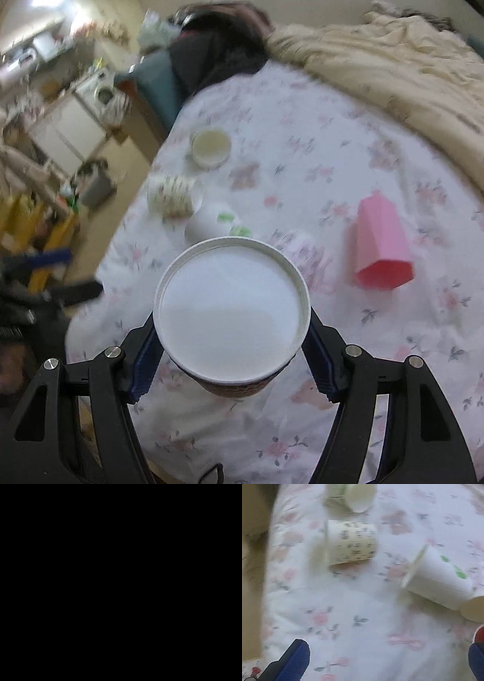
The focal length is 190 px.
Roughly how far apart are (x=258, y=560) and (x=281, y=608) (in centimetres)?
78.6

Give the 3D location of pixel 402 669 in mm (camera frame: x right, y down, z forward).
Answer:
(46, 105, 210)

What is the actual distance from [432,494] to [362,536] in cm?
24.7

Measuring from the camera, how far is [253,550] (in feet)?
2.951

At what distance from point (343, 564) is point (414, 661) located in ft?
0.557

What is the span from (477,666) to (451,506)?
14.82 inches

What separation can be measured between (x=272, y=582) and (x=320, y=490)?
21.5 centimetres

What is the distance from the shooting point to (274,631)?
220 millimetres

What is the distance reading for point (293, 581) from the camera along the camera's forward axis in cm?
25.2

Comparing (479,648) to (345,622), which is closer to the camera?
(479,648)

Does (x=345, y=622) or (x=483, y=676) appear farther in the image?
(x=345, y=622)

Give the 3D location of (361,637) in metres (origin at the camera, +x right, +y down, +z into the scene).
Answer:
(-0.003, 0.067, 0.228)

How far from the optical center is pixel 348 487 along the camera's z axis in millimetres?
293

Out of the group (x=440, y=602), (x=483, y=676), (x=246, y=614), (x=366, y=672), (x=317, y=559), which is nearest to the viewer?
(x=483, y=676)

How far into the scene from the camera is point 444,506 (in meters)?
0.360

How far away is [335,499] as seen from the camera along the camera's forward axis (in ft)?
1.088

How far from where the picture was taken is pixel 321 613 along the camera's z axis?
0.244 m

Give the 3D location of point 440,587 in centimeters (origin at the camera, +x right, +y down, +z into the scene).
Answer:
(9.3, 0.5, 21.4)

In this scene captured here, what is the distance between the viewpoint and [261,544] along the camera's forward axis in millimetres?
913

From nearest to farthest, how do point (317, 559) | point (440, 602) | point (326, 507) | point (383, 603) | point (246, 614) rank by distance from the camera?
1. point (440, 602)
2. point (383, 603)
3. point (317, 559)
4. point (326, 507)
5. point (246, 614)

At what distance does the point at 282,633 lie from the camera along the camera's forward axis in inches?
8.64

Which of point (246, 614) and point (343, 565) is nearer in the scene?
point (343, 565)

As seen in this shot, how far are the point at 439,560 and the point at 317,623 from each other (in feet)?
0.567
